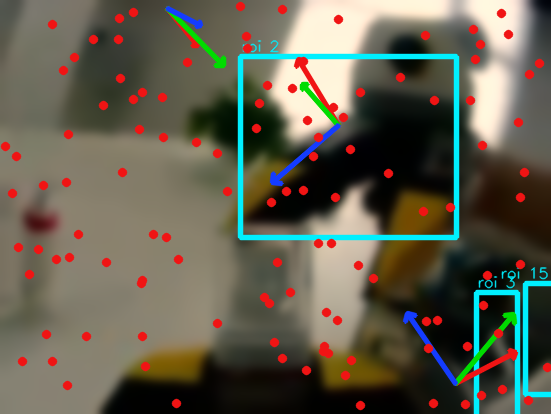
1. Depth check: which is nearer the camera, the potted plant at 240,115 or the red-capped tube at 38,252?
the red-capped tube
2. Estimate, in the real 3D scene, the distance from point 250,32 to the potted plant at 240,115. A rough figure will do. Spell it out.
one hundred seventy-eight centimetres
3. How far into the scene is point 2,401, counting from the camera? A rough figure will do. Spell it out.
twenty-one centimetres
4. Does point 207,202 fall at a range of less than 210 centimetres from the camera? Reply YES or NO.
YES
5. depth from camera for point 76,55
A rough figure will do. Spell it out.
two hundred thirty-four centimetres
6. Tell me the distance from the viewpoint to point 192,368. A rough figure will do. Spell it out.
nine centimetres
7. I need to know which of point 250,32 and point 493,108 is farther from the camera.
point 250,32
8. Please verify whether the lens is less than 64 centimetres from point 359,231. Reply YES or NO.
NO
